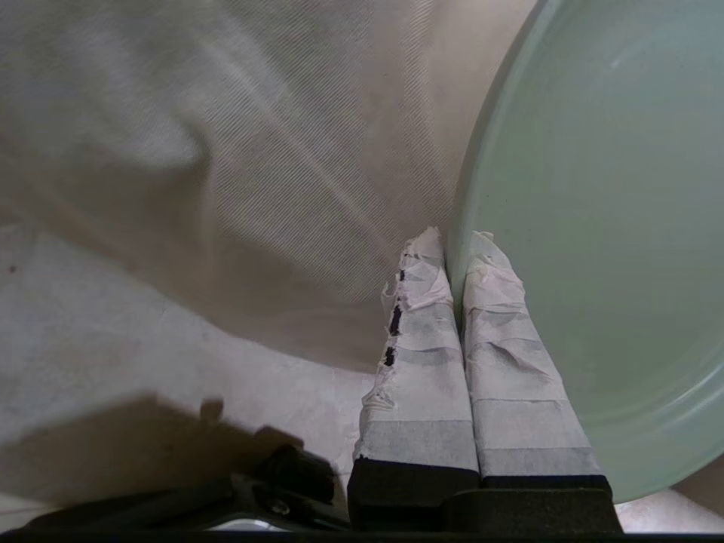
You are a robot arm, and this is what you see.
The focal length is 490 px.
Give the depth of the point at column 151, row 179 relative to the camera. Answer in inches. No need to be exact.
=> 6
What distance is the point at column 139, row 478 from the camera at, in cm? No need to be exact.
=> 60
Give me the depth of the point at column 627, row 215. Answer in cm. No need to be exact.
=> 15
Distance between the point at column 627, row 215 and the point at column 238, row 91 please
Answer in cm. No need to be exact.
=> 13
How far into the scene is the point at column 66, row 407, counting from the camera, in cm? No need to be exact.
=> 57
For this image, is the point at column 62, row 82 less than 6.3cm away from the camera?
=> No.
